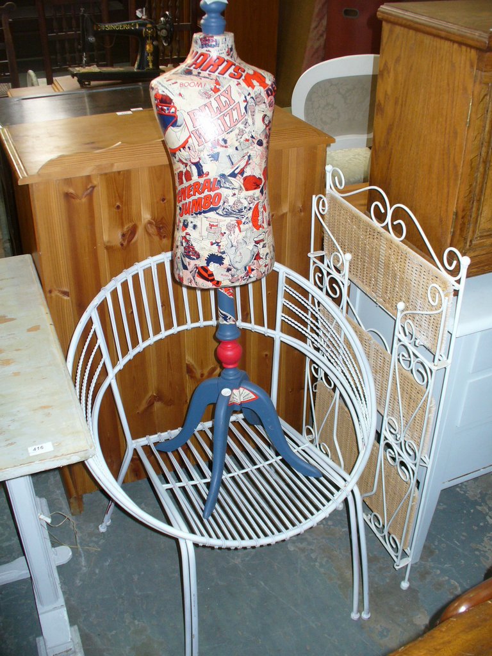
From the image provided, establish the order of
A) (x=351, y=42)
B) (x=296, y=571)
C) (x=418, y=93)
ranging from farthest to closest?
(x=351, y=42) > (x=296, y=571) > (x=418, y=93)

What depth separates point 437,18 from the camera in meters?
1.27

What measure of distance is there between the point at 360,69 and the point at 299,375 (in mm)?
1022

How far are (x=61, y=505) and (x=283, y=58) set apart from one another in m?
2.80

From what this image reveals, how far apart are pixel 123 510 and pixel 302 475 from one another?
58 centimetres

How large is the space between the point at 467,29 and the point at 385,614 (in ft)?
4.18

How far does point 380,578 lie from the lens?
5.48 feet

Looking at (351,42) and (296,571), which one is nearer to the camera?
(296,571)

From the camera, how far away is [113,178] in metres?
1.44

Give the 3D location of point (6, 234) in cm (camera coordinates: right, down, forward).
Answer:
(-102, -40, 283)

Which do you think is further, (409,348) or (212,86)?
(409,348)

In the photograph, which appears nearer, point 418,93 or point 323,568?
point 418,93

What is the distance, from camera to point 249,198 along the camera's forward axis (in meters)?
1.20

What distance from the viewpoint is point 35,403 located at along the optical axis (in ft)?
3.84

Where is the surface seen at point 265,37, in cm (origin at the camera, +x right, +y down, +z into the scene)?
(10, -156, 357)

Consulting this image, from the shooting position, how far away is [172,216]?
61.2 inches

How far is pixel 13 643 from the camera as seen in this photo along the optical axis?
152 centimetres

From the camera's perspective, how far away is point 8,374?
123 cm

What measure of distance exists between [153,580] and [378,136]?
3.93 feet

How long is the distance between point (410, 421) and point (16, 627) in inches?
40.5

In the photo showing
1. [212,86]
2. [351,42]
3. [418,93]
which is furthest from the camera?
[351,42]

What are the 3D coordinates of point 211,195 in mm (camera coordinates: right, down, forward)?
(-62, -234, 1176)

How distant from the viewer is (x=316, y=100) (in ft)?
7.25
